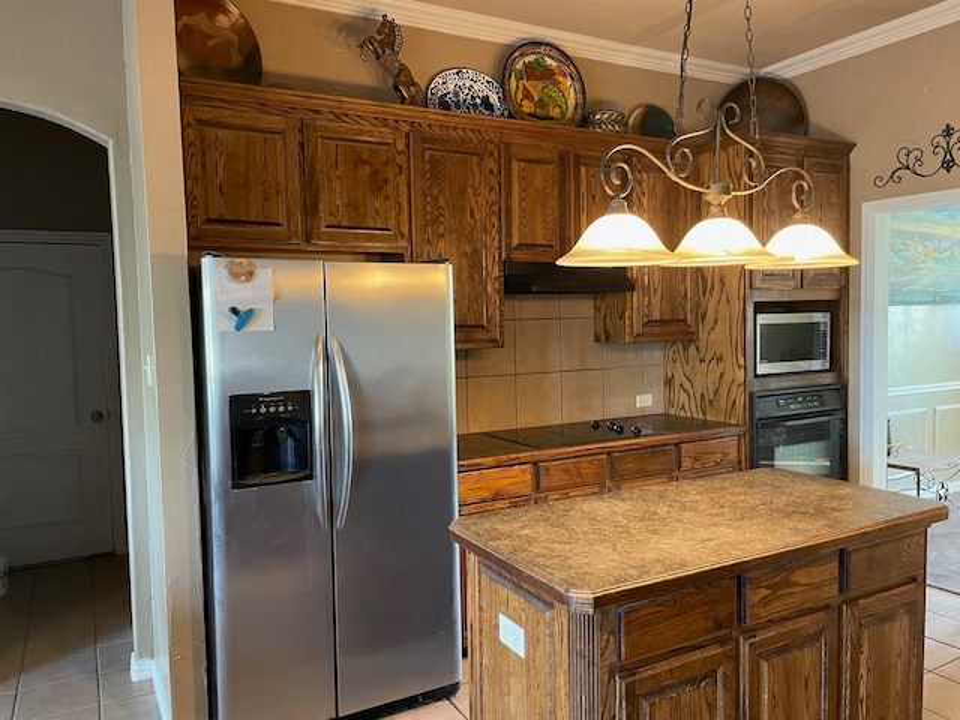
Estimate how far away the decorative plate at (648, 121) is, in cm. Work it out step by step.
Endpoints: (627, 122), (674, 122)
Actual size: about 26.1 cm
Size in pixels = 674 - 627 = 47 px
Focal length: about 710 px
Depth = focal length * actual size / size in pixels = 710 * 26.1 / 47 = 394.3 cm
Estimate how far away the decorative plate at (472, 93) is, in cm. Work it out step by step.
Endpoints: (425, 90), (505, 100)
Actual size: about 38.6 cm
Size in pixels = sqrt((505 - 425)^2 + (100 - 90)^2) = 81 px
Depth = focal length * actual size / size in pixels = 710 * 38.6 / 81 = 338.3 cm
